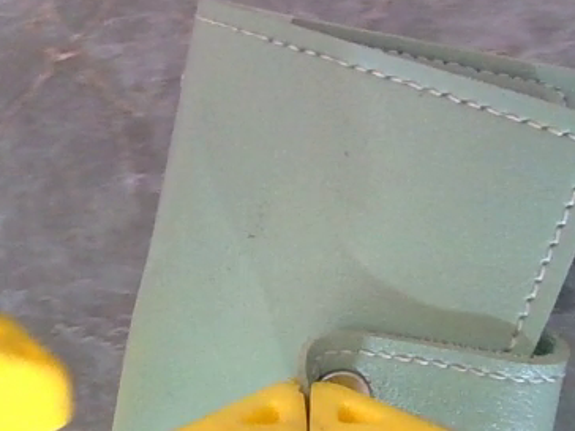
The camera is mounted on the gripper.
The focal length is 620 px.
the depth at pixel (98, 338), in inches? 8.0 in
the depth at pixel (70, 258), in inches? 8.2 in
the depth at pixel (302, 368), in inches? 3.8 in
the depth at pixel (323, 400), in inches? 3.3 in
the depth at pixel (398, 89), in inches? 3.7 in
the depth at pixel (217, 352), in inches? 4.6 in
